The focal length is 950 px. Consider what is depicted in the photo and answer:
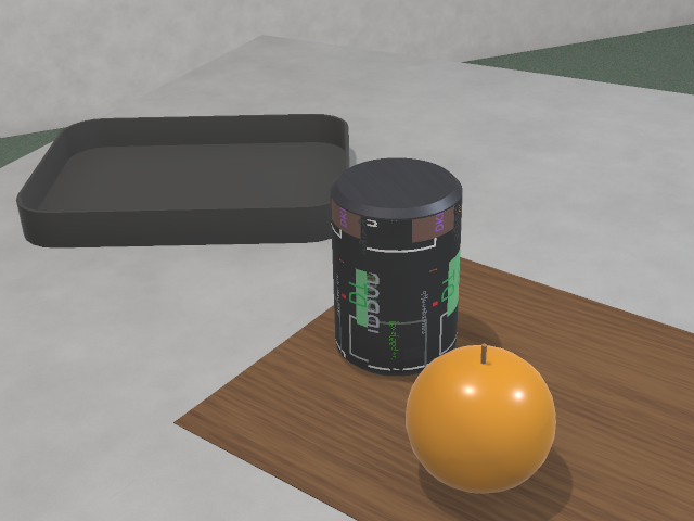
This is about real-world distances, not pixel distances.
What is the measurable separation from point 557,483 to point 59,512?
248 mm

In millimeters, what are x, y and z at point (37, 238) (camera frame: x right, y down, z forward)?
(-228, -16, 703)

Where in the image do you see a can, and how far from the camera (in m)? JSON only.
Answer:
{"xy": [396, 264], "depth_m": 0.515}

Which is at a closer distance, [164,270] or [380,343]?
[380,343]

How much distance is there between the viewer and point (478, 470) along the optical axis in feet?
1.443

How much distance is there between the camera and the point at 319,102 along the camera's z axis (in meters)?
0.951

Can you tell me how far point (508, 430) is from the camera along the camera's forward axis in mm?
435

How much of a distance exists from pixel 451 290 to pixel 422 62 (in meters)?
0.561

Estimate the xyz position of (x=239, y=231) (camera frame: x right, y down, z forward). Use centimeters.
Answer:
(-7.9, -2.1, 69.6)

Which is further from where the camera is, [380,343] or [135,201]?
[135,201]

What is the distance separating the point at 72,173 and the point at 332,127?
22.8 cm

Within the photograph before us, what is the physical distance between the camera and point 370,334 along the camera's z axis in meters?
0.542

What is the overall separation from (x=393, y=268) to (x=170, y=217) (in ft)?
0.769

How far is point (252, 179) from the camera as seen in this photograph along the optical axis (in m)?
0.791

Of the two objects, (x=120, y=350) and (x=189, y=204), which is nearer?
(x=120, y=350)

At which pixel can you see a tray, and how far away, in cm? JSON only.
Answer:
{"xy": [187, 179], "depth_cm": 79.4}

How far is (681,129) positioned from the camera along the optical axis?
2.853 ft

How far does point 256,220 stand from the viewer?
0.692m

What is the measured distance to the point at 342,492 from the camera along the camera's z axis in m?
0.476
